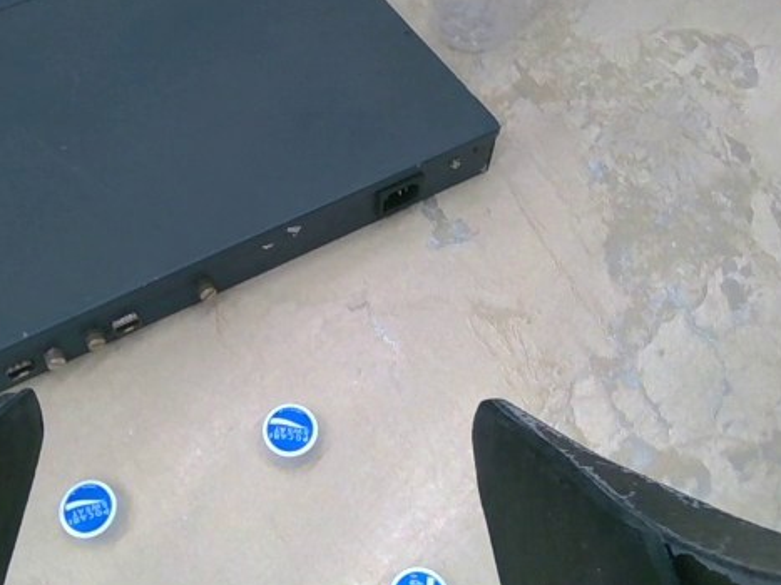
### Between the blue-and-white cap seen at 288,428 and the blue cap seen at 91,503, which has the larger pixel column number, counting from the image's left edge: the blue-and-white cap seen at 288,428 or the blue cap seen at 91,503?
the blue-and-white cap

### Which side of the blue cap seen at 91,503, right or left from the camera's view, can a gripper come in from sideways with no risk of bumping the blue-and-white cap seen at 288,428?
left

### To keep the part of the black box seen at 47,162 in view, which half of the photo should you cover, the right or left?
right

